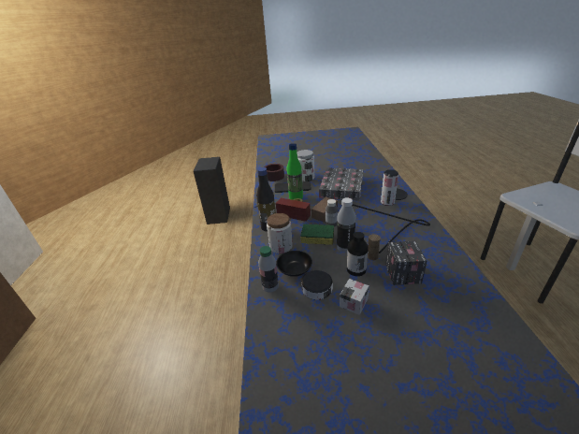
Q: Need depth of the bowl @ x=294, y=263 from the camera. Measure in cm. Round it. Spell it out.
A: ninety-six centimetres
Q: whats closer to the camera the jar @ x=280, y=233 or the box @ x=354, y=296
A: the box
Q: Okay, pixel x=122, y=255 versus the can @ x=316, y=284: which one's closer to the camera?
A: the can @ x=316, y=284
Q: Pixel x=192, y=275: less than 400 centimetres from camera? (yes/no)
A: yes
